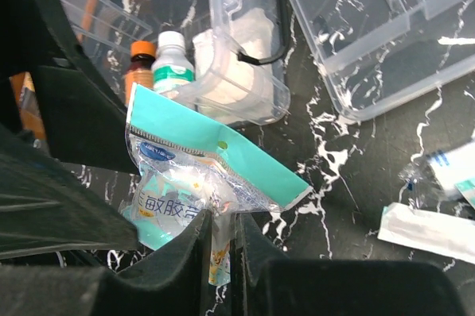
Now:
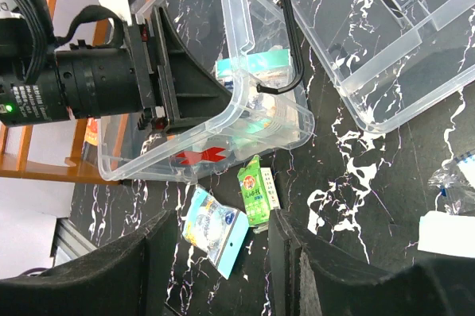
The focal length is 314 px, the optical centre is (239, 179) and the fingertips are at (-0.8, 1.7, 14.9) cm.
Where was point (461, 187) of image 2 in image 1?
[429, 184]
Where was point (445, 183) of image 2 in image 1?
[415, 178]
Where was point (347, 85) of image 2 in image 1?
[329, 64]
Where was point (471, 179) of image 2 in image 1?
[439, 177]
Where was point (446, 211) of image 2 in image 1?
[409, 204]
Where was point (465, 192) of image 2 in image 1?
[432, 189]
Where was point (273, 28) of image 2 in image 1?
out of view
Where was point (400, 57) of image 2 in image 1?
[385, 42]
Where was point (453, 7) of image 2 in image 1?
out of view
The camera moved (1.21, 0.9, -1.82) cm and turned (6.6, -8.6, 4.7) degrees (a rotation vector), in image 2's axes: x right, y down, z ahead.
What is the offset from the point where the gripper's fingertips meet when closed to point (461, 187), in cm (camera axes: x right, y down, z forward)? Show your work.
In image 1: (429, 184)
Lens distortion: small
Without the rotation = (429, 184) rotated by (-6.6, 8.6, -4.7) degrees = (503, 203)
Disparity in x = 503 - 461 = 42 px
Pixels from centre = 503 - 239 = 264 px
Depth = (focal length × move right - pixels from centre × move ahead) / disparity = (314 × 1.21 - 264 × (-1.82)) / 42 = (379.94 - (-480.48)) / 42 = 860.42 / 42 = 20.5 cm
Right of the camera ≈ 14.7 cm
Down from the camera ≈ 0.6 cm
Offset = (right, down, depth) - fingertips = (14.7, 0.6, 20.5) - (-0.8, 1.7, 14.9) = (15.5, -1.1, 5.6) cm
Would closing now pinch that exact spot? no
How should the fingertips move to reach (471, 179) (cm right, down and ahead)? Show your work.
In image 1: (439, 177)
Lens distortion: small
Without the rotation = (439, 177) rotated by (-6.6, 8.6, -4.7) degrees = (514, 195)
Disparity in x = 514 - 471 = 43 px
Pixels from centre = 514 - 239 = 275 px
Depth = (focal length × move right - pixels from centre × move ahead) / disparity = (314 × 1.21 - 275 × (-1.82)) / 43 = (379.94 - (-500.5)) / 43 = 880.44 / 43 = 20.5 cm
Right of the camera ≈ 15.4 cm
Down from the camera ≈ 0.0 cm
Offset = (right, down, depth) - fingertips = (15.4, 0.0, 20.5) - (-0.8, 1.7, 14.9) = (16.2, -1.7, 5.6) cm
Would closing now pinch that exact spot? no
